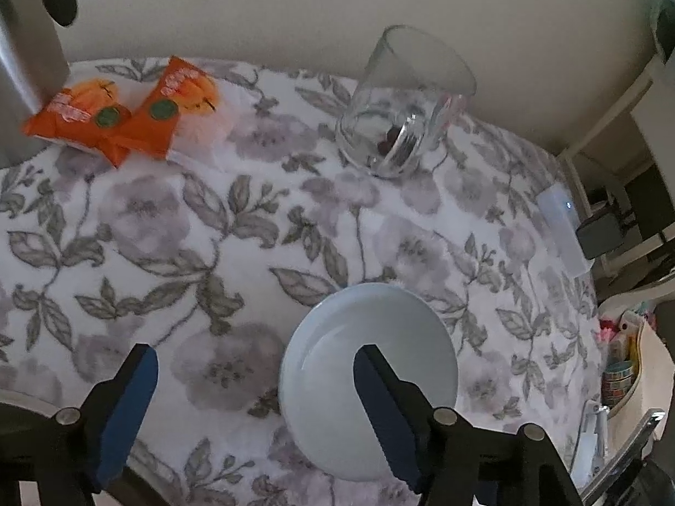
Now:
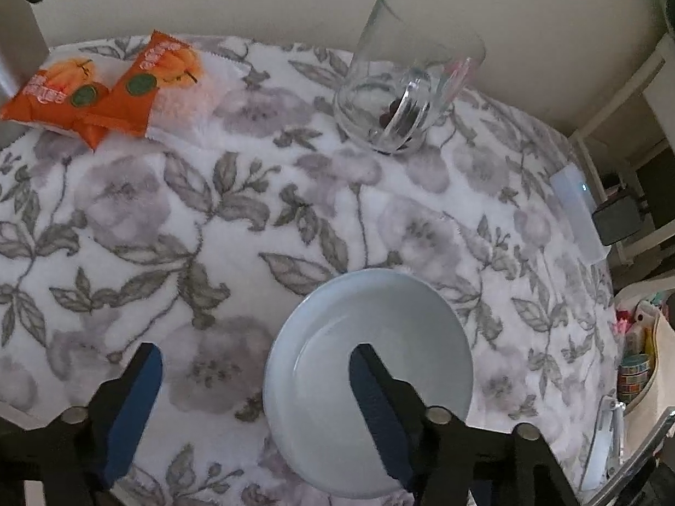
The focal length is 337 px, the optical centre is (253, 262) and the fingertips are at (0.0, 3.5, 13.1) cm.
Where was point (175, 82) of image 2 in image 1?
[195, 110]
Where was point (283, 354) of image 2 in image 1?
[294, 357]
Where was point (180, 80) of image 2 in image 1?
[199, 107]
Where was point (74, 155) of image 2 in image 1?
[97, 172]
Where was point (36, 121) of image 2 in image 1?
[60, 138]
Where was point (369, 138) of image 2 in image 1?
[368, 164]
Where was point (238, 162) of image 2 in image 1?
[251, 185]
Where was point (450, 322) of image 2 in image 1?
[438, 331]
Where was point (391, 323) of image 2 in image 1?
[386, 331]
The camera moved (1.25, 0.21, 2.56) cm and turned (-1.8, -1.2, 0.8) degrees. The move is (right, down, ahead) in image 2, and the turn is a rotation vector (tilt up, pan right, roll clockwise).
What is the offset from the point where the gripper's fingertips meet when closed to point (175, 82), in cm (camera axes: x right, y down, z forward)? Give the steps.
Same point in image 1: (195, 110)
Lens distortion: too large to triangulate
Depth ≈ 19.9 cm
Right of the camera ≈ -5.2 cm
Down from the camera ≈ -12.1 cm
Offset = (right, down, depth) - fingertips = (-5.2, -12.1, 19.9) - (0.0, 3.5, 13.1) = (-5.2, -15.6, 6.8) cm
If I closed now, would that point be between the fingertips? no
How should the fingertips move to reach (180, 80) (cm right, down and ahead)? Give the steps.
Same point in image 1: (199, 107)
Lens distortion: too large to triangulate
Depth ≈ 20.0 cm
Right of the camera ≈ -4.9 cm
Down from the camera ≈ -12.4 cm
Offset = (right, down, depth) - fingertips = (-4.9, -12.4, 20.0) - (0.0, 3.5, 13.1) = (-4.9, -15.9, 6.9) cm
If I closed now, would that point be between the fingertips? no
